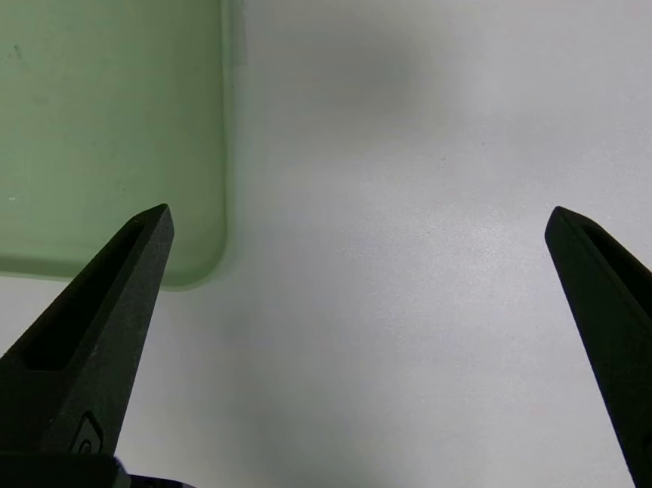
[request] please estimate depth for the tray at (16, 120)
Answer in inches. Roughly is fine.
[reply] 10
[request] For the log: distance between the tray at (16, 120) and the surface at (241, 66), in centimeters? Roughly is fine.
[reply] 12
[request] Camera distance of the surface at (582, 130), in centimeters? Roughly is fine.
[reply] 22
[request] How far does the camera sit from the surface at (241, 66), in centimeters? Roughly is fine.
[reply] 23
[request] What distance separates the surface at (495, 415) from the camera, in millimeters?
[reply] 271
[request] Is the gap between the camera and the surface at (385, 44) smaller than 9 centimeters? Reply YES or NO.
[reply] NO
